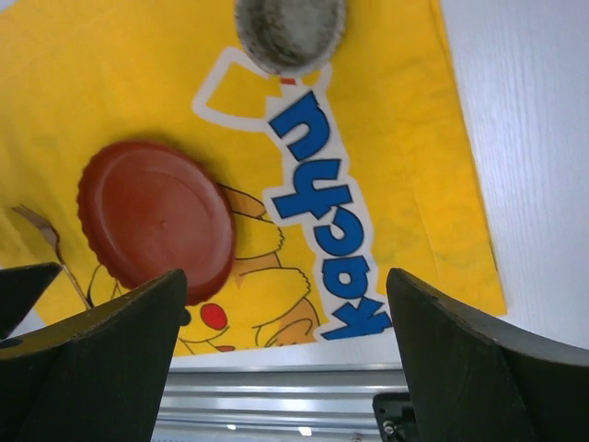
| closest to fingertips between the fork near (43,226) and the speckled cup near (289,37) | the speckled cup |
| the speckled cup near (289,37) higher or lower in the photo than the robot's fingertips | higher |
